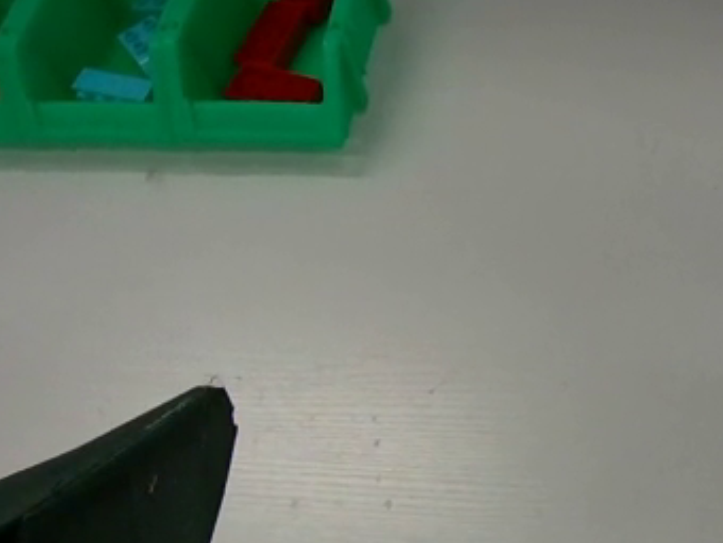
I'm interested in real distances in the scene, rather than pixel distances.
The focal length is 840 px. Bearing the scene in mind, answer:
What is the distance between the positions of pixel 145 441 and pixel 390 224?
428mm

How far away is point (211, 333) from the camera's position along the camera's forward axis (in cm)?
53.4

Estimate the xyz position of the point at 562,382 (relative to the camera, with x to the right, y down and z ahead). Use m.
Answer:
(0.112, 0.061, 0.455)

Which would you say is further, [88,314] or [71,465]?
[88,314]

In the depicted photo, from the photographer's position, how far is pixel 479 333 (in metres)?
0.485

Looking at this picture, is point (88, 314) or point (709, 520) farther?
point (88, 314)

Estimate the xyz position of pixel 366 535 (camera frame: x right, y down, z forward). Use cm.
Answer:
(0.3, 13.9, 44.2)

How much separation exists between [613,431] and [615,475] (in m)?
0.025

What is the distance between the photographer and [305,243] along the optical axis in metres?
0.552

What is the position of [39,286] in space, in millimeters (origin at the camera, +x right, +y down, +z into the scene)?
(-212, 10, 591)

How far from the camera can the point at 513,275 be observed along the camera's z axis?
49.9 centimetres

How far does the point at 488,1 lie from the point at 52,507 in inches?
23.31

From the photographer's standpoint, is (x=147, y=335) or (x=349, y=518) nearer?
(x=349, y=518)

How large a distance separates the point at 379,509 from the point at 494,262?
16.2 centimetres

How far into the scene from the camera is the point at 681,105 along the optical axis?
0.531 m

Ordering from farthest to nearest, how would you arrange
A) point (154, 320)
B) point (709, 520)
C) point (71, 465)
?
point (154, 320) → point (709, 520) → point (71, 465)

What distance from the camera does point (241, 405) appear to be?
50.2 centimetres

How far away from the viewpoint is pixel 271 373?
20.01 inches

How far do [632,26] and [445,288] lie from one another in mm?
243

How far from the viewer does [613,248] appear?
490 mm

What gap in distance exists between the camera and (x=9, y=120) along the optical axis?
62.6cm

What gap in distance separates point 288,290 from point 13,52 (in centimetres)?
26.0

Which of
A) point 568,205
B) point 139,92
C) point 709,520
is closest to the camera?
point 709,520
